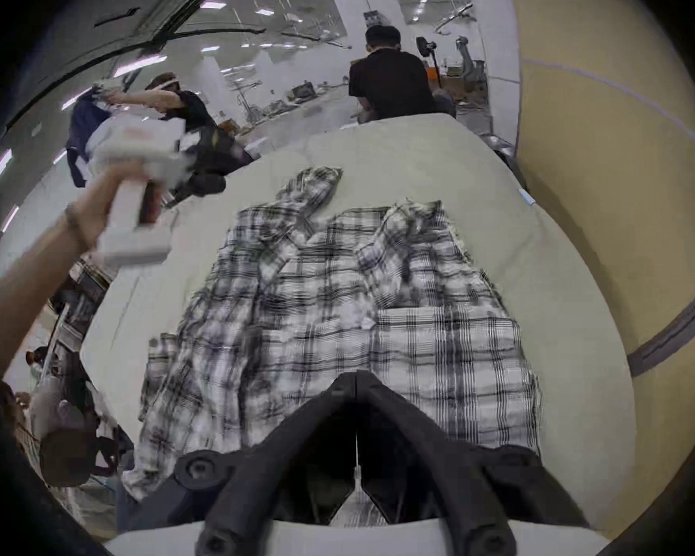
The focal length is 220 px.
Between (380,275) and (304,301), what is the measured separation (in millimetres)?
106

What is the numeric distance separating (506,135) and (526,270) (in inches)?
67.28

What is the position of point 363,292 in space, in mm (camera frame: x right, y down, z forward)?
(19, 18, 273)

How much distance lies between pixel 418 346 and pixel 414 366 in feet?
0.069

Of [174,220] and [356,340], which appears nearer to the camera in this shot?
[356,340]

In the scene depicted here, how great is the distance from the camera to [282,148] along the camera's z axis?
0.918 meters

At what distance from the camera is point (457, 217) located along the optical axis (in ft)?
1.039

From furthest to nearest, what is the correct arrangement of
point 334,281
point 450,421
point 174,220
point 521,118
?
1. point 174,220
2. point 521,118
3. point 334,281
4. point 450,421

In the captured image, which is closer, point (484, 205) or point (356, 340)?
point (356, 340)

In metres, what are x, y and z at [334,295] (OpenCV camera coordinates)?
(-0.017, 0.022, 0.284)

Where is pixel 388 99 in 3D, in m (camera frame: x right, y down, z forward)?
(0.209, -0.946, 0.929)

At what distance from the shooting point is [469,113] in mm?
2032

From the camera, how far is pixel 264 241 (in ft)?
1.194

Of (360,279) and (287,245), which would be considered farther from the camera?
(287,245)

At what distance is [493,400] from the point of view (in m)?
0.151

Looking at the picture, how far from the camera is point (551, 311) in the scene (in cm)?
17.8

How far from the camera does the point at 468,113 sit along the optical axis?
203.9 cm

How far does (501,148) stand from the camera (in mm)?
1244

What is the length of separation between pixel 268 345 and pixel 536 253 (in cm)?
37.6

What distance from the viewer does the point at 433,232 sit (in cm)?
30.7

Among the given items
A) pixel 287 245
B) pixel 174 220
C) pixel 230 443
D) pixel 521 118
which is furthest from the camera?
pixel 174 220

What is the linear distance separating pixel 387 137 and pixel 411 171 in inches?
11.17

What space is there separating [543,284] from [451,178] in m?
0.285
